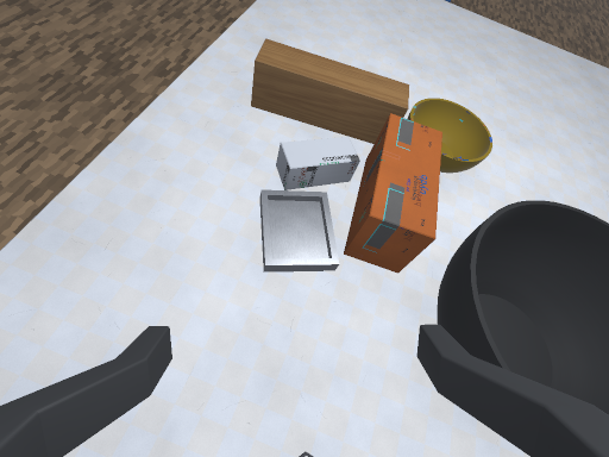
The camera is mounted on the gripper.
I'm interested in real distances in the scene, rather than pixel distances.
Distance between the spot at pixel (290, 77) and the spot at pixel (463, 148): 22.1 centimeters
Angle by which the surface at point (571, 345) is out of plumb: 42 degrees
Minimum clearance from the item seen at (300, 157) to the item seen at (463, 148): 7.3 centimeters
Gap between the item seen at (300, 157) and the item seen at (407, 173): 1.1 centimeters
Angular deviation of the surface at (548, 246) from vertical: 16 degrees
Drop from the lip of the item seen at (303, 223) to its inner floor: 0.8 centimeters
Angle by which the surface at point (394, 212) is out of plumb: 90 degrees
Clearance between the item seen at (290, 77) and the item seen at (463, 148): 1.0 centimeters
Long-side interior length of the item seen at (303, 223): 6.5 centimeters
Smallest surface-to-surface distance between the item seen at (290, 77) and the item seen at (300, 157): 3.8 centimeters
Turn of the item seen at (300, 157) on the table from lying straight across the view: 18 degrees
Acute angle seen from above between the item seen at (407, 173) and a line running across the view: 74 degrees
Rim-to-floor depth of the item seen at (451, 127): 3.9 centimeters
